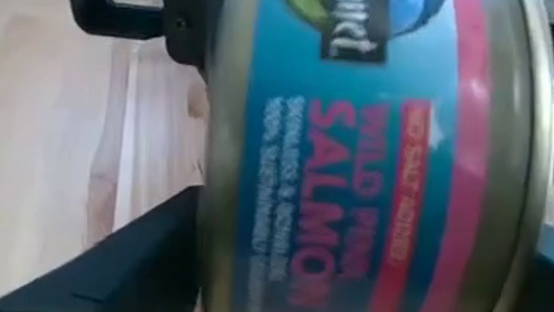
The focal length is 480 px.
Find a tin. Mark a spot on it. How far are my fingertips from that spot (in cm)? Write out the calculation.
Where the fingertips would meet: pixel (331, 203), depth: about 10.9 cm
Tin: pixel (381, 138), depth: about 7.1 cm
Ahead = object depth - fingertip depth = 7.1 - 10.9 = -3.8 cm
Right of the fingertips: about 0.4 cm
Down from the fingertips: about -1.6 cm
Total distance = sqrt(ahead^2 + right^2 + down^2) = sqrt((-3.8)^2 + 0.4^2 + (-1.6)^2) = 4.1 cm
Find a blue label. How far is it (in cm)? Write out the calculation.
Position in the image: (344, 175)
Opposite edges: (245, 131), (452, 148)
Apparent size = sqrt((452 - 245)^2 + (148 - 131)^2) = 208 px
Real size: about 3.1 cm
Distance = focal length * real size / apparent size = 480 * 3.1 / 208 = 7.2 cm
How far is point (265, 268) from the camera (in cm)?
7.5
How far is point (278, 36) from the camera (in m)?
0.075
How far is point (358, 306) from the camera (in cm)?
7.7
